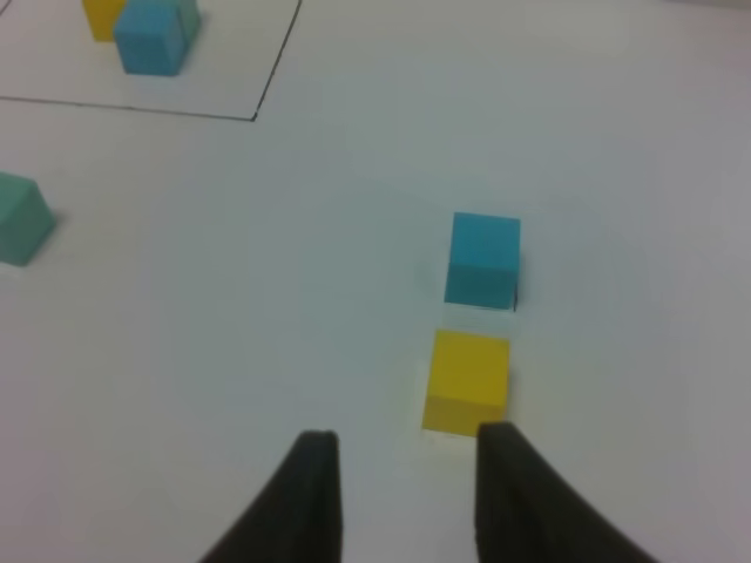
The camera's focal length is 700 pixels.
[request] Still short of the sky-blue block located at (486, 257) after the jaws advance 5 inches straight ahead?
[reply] yes
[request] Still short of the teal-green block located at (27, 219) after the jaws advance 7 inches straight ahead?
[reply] yes
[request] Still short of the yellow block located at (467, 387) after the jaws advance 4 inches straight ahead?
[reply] yes
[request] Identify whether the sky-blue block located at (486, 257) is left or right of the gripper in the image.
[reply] right
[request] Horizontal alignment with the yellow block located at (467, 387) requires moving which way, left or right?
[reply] right
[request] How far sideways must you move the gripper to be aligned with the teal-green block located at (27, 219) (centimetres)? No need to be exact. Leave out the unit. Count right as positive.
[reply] -22
